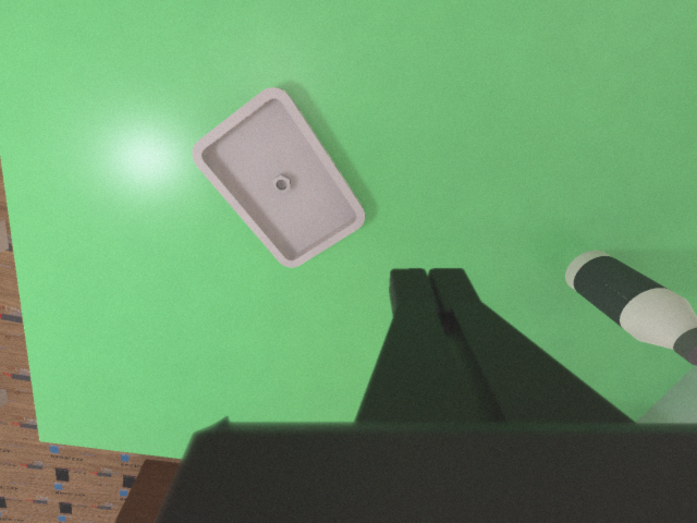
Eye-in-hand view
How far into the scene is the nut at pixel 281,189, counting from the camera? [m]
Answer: 0.319 m
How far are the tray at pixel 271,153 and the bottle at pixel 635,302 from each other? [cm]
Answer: 36.8 cm
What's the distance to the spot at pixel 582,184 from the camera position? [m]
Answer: 0.344 m
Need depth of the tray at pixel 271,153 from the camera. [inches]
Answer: 12.1 in
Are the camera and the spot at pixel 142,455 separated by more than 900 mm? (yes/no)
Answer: yes
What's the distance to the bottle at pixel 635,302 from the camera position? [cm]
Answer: 30.8 cm
